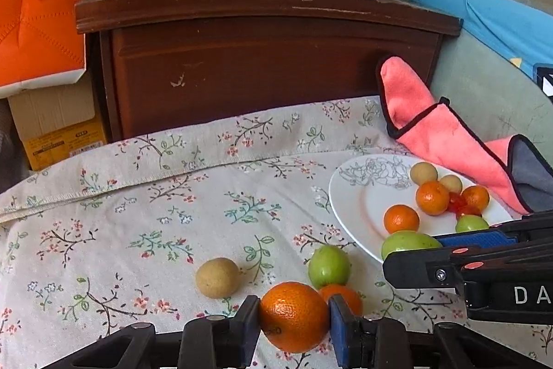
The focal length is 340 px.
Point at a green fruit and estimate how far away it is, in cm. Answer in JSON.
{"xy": [328, 266], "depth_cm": 22.6}
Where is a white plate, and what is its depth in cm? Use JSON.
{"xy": [367, 185], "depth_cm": 33.4}
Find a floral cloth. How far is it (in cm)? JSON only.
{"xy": [96, 246], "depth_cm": 23.9}
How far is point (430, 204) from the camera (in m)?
0.303
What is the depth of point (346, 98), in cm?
42.3
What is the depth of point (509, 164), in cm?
37.9
